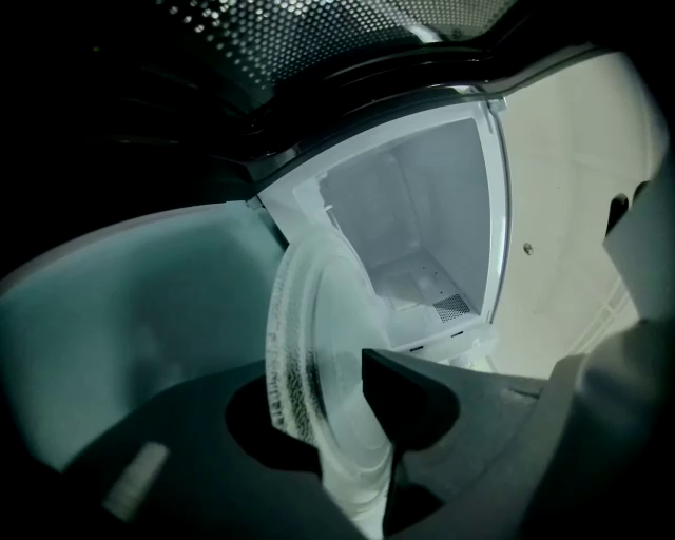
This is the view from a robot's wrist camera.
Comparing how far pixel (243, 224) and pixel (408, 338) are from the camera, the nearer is pixel (243, 224).
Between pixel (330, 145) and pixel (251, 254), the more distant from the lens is pixel (251, 254).
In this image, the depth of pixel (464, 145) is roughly 4.3 inches.
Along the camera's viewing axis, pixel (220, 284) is 3.3 inches out.
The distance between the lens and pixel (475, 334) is 8.8 inches.
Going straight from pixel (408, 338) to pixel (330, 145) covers 11.4 inches.
